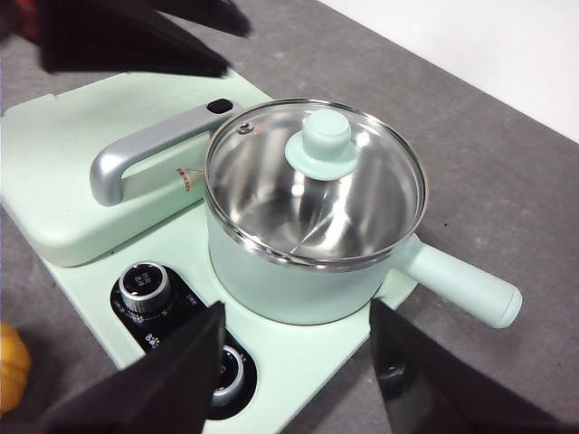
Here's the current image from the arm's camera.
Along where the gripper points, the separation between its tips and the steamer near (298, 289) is 4.9 in.
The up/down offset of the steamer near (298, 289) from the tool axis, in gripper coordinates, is 2.7 in down.
